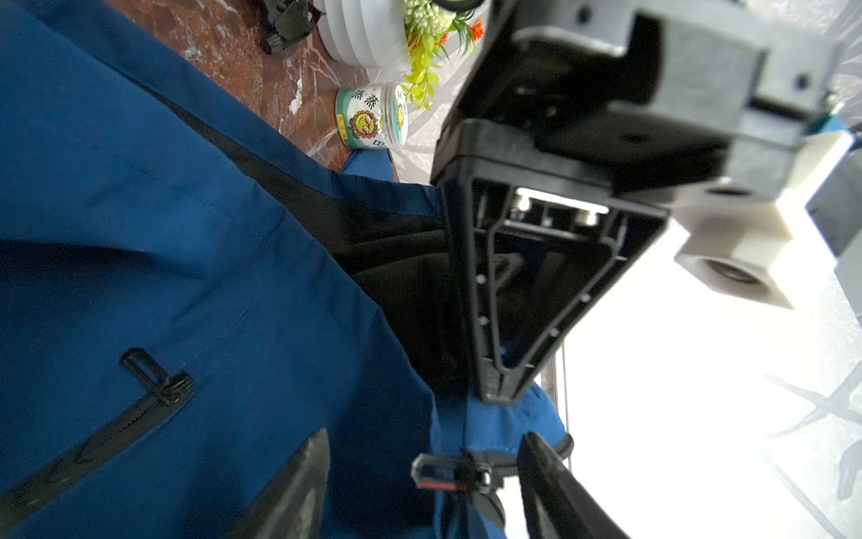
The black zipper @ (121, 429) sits 5.4 inches from the gripper's fingertips.
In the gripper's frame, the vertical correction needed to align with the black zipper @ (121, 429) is 1.2 inches down.
